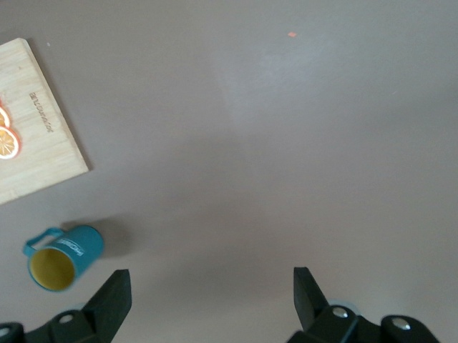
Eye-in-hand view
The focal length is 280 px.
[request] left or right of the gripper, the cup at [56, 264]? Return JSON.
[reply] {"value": "left"}
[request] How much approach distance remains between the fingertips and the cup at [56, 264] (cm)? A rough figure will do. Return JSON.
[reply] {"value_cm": 30}
